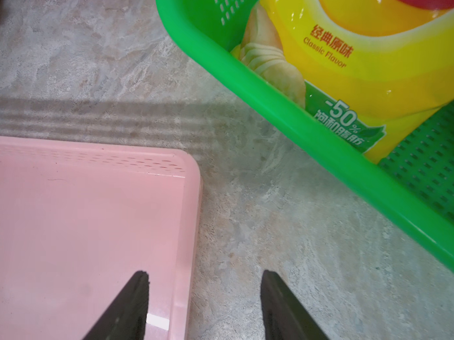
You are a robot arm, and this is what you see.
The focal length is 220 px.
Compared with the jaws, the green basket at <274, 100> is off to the right.
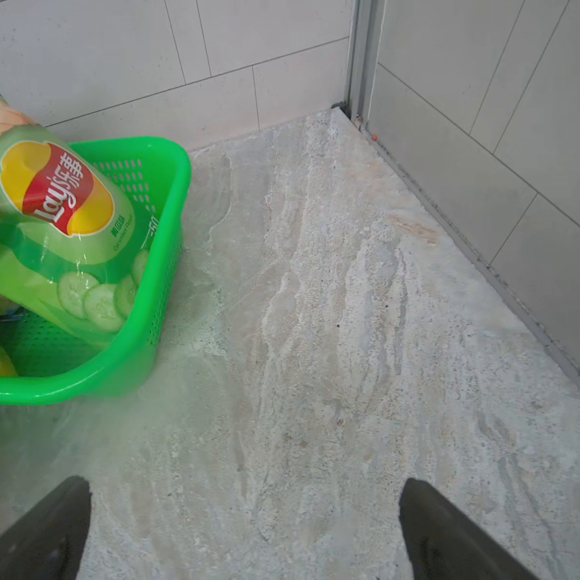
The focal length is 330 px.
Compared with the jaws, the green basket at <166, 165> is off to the left.
